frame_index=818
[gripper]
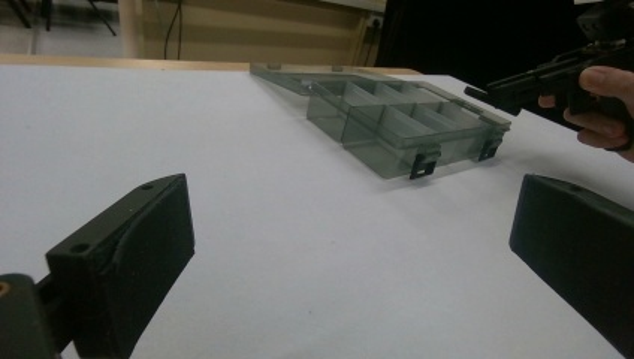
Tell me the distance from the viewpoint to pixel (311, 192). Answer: roughly 24.2 centimetres
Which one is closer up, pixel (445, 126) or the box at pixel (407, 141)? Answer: the box at pixel (407, 141)
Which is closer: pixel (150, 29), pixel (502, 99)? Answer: pixel (502, 99)
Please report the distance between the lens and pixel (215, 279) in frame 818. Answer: roughly 16.3 centimetres
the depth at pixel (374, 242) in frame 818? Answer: roughly 21.1 centimetres
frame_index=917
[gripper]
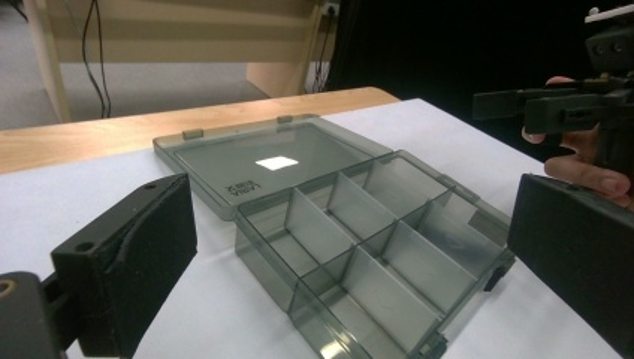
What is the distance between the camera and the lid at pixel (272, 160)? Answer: roughly 32.5 centimetres
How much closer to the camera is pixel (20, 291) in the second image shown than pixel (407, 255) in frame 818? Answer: 15.5 centimetres
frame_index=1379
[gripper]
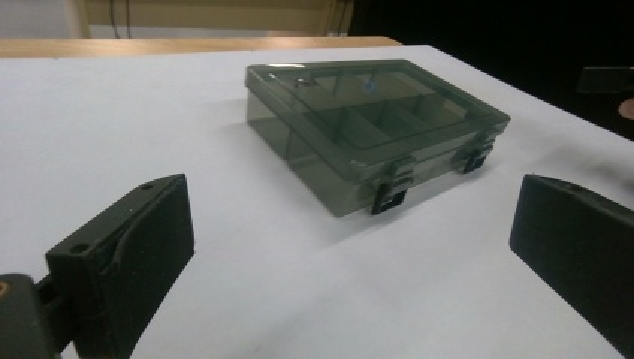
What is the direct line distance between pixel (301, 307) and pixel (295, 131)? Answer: roughly 10.9 centimetres
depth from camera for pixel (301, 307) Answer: roughly 15.7 centimetres
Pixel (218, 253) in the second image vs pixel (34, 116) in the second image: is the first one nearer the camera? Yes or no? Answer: yes
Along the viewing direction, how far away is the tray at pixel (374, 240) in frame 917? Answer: roughly 22.2 centimetres
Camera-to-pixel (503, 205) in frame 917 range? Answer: roughly 36.9 centimetres
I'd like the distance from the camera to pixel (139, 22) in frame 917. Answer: roughly 125.7 centimetres
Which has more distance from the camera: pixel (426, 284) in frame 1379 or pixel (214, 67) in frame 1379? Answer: pixel (214, 67) in frame 1379
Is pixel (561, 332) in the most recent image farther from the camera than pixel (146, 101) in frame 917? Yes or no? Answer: no
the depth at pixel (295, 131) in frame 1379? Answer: roughly 21.3 centimetres
